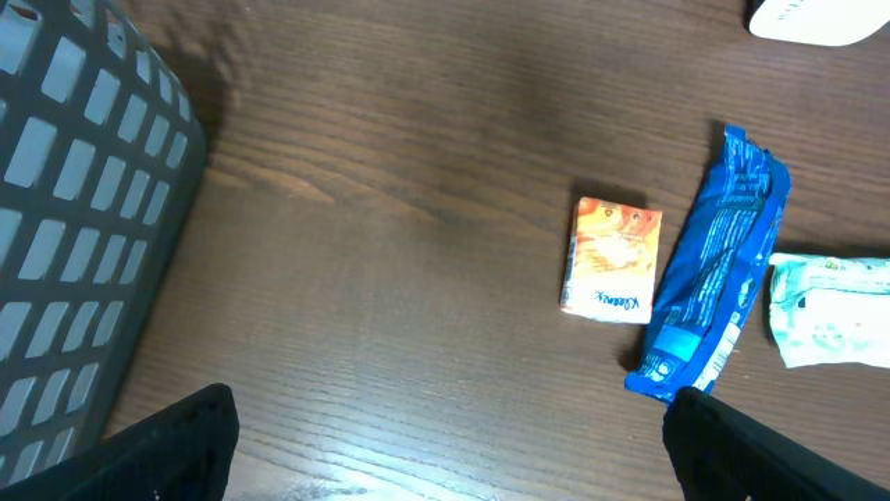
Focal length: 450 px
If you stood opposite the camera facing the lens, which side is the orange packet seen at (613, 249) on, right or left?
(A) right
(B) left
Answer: B
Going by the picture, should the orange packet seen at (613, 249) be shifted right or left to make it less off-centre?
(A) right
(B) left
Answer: B
